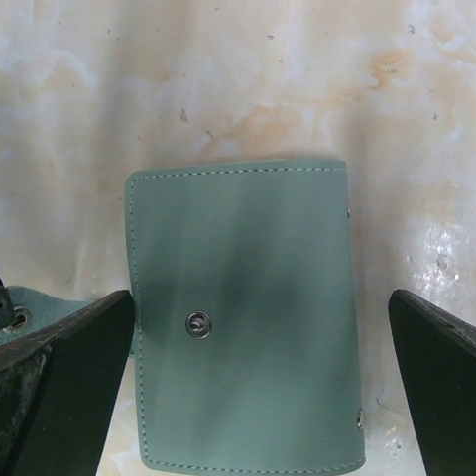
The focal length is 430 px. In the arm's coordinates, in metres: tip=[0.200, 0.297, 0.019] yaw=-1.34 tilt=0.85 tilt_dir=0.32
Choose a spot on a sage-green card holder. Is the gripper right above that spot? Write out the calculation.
Sage-green card holder: at (247, 369)
Spot straight below the gripper: (261, 300)
Error right in the picture ≈ -0.005 m
Error up in the picture ≈ -0.024 m
Picture right, in the arm's axes = (cos(yaw), sin(yaw)) = (cos(-1.34), sin(-1.34)) = (0.229, -0.973)
Picture up, in the arm's axes = (-sin(yaw), cos(yaw)) = (0.973, 0.229)
Move = error right × picture right + error up × picture up = -0.005 × (0.229, -0.973) + (-0.024) × (0.973, 0.229) = (-0.024, -0.001) m
New position = tip + move = (0.200, 0.297) + (-0.024, -0.001) = (0.176, 0.296) m
Length of the move = √((-0.024)² + (-0.001)²) = 0.024 m
Lined up (within 0.02 m)? 0.024 ≥ 0.02, so no
